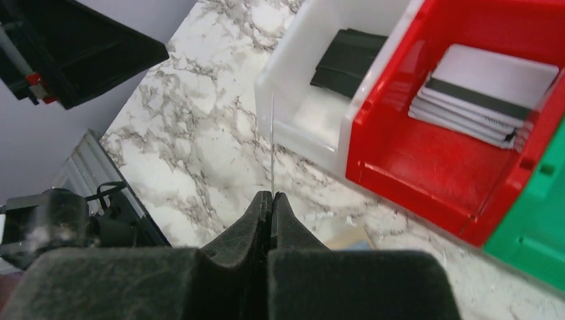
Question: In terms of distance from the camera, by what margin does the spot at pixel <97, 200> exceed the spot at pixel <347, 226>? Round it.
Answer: 18 cm

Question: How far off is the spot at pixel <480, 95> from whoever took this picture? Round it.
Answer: 25 cm

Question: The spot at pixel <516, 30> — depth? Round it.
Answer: 23 cm

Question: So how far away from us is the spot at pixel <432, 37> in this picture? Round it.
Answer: 26 cm

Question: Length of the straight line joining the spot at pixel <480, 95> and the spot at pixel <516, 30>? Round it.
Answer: 5 cm

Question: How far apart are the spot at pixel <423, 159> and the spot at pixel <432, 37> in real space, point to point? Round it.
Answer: 11 cm

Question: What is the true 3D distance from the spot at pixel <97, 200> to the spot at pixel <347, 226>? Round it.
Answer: 41 cm

